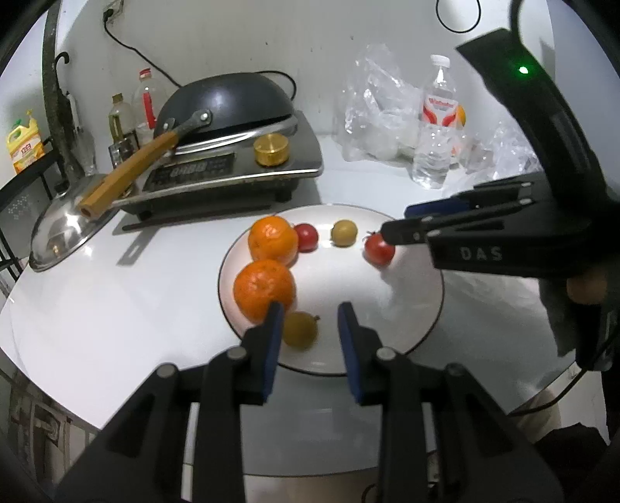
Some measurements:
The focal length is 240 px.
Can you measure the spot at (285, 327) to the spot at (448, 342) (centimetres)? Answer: roughly 12.5 cm
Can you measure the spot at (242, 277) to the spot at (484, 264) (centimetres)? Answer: roughly 13.9 cm
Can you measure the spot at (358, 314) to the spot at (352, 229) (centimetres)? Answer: roughly 8.4 cm
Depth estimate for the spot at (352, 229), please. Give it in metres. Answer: roughly 0.221 m
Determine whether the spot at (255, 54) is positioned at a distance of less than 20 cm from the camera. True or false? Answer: false
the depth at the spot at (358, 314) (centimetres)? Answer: roughly 17.2 cm
